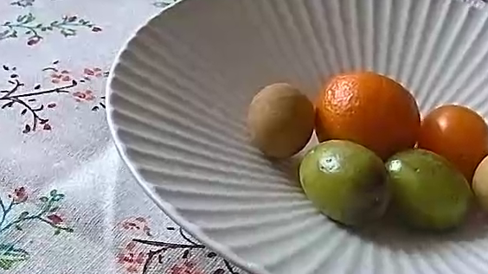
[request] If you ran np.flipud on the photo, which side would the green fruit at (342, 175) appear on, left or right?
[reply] Right
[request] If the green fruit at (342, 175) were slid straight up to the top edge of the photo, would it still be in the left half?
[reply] No
